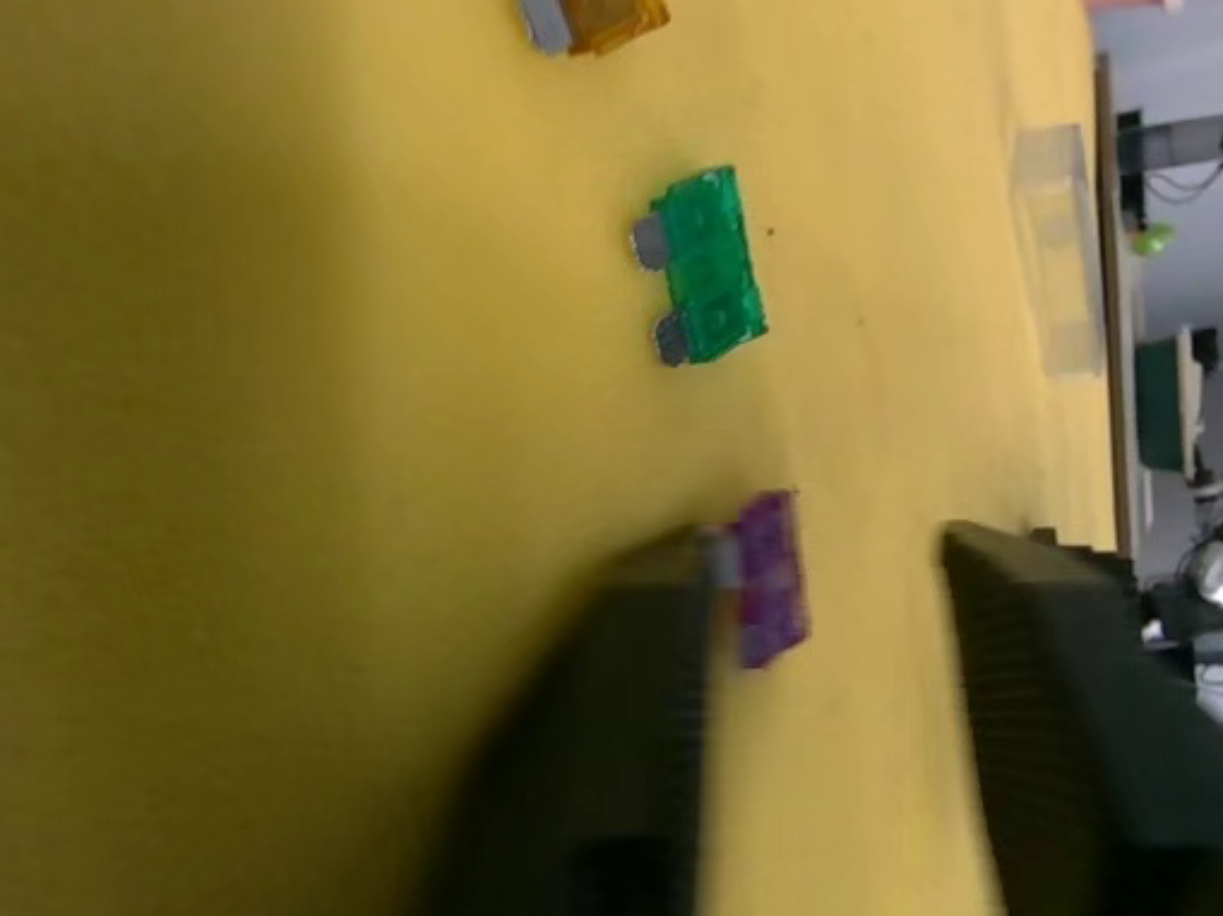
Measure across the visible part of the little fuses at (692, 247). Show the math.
Physical span ≈ 1.9 cm
Edges: (677, 180), (717, 358)
Span in the image = √((717 − 677)² + (358 − 180)²) = 182 px
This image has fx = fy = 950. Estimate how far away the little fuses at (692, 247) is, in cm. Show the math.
Distance = focal length × physical span / span in the image = 950 × 1.9 / 182 = 9.9 cm
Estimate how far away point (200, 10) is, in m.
0.051
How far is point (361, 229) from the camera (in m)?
0.062
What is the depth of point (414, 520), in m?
0.065
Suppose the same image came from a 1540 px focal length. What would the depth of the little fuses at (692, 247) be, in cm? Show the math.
Distance = focal length × physical span / span in the image = 1540 × 1.9 / 182 = 16.1 cm
